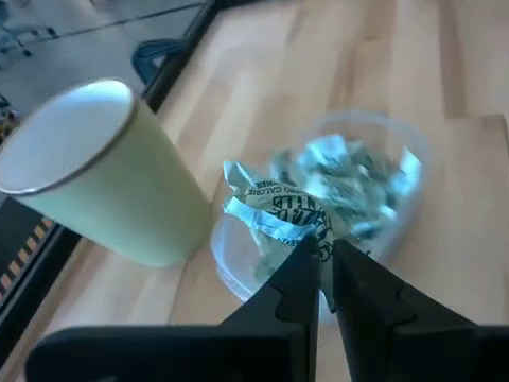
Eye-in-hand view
true width of the cup - 3.5 inches
the cup depth - 7.0 inches
